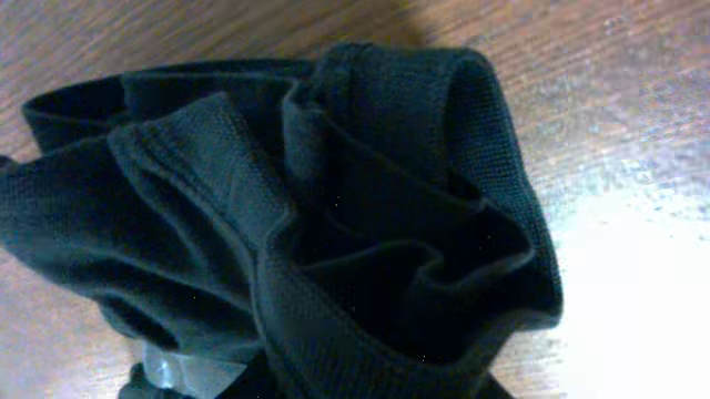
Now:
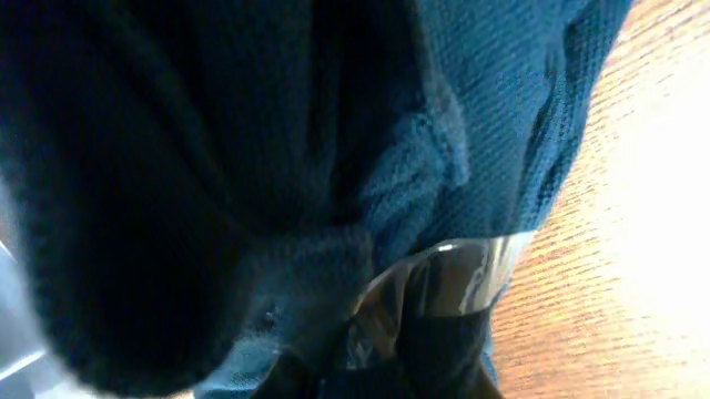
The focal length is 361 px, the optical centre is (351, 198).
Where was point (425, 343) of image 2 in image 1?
on the gripper
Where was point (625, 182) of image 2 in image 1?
out of view
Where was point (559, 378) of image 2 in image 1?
out of view
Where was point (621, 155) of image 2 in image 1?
out of view
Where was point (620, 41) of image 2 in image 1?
out of view
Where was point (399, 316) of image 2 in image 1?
on the gripper
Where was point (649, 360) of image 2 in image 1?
out of view
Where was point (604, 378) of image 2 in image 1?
out of view
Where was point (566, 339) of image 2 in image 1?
out of view
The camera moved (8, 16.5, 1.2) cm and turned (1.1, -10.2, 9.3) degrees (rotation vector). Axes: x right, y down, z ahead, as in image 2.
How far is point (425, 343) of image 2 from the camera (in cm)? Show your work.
Match in image 1: it moves with the camera, so can't triangulate
Depth ≈ 6.5 cm
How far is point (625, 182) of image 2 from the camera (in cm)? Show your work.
Match in image 1: out of view, so can't triangulate
Depth ≈ 9.8 cm
